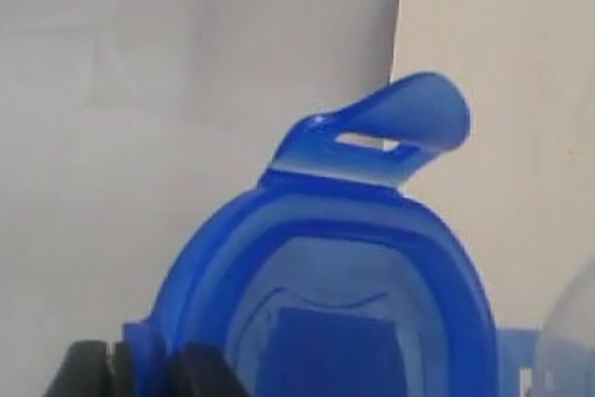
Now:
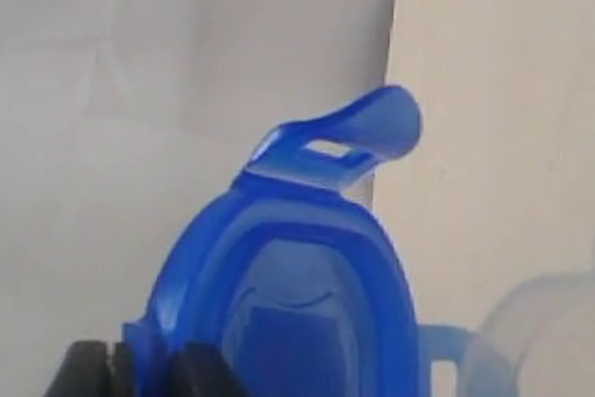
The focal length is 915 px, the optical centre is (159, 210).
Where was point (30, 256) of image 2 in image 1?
[29, 250]
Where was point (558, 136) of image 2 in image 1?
[581, 123]
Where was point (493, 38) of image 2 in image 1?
[508, 24]
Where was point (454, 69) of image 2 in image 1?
[466, 58]
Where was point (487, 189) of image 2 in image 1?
[503, 179]
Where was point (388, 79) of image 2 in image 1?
[395, 69]
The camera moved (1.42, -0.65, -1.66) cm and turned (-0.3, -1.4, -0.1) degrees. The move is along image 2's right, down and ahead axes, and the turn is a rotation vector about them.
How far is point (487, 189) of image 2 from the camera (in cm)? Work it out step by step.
Same point in image 1: (503, 179)
Lens distortion: small
Without the rotation = (503, 179) rotated by (0.3, 1.4, 0.1) degrees = (529, 175)
Shift in x = 529 - 487 = 42 px
Pixels from centre = 529 - 159 = 370 px
Depth = (focal length · move right - pixels from centre · move ahead) / shift = (915 · 1.42 - 370 · (-1.66)) / 42 = (1299.3 - (-614.2)) / 42 = 1913.5 / 42 = 45.6 cm
